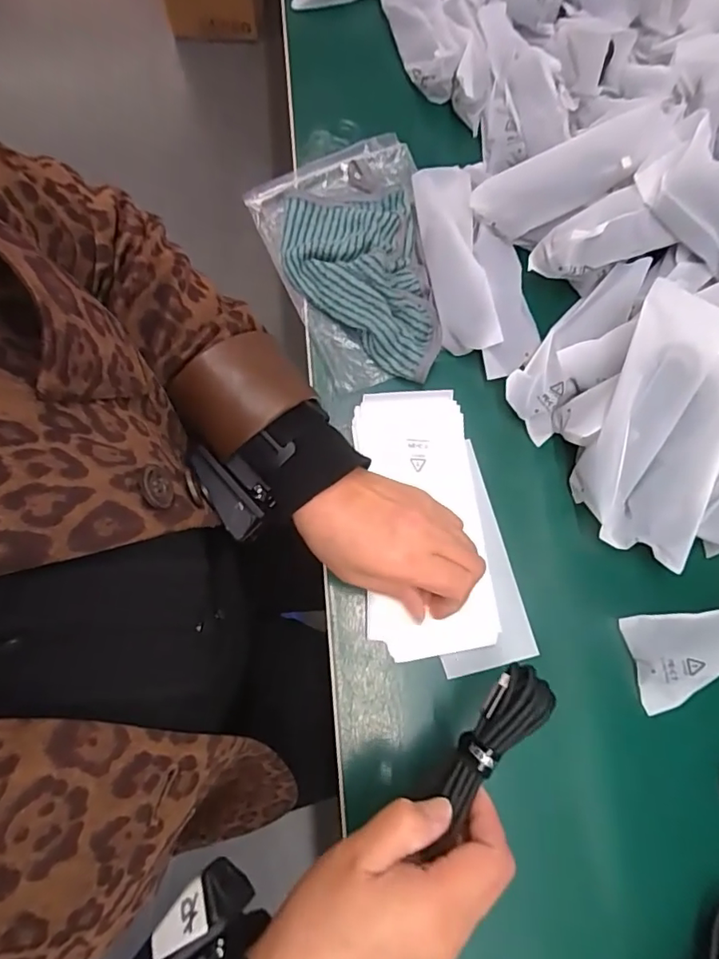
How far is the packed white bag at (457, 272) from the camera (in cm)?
41.9
